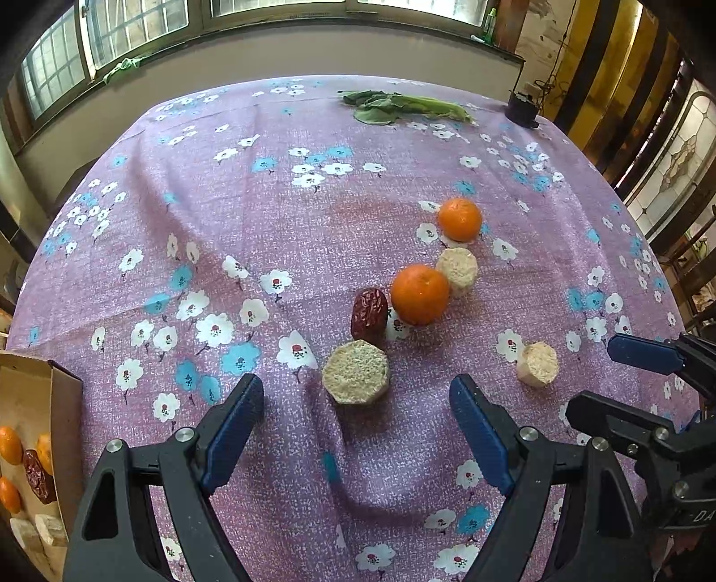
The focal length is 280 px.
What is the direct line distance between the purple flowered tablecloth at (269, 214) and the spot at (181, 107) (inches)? 15.8 in
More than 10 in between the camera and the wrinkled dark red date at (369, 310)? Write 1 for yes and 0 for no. 0
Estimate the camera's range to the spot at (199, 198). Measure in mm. 208 mm
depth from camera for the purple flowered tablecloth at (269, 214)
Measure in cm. 19.9 cm
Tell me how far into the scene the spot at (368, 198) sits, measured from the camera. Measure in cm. 20.8 cm
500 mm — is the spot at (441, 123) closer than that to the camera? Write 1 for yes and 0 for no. 1
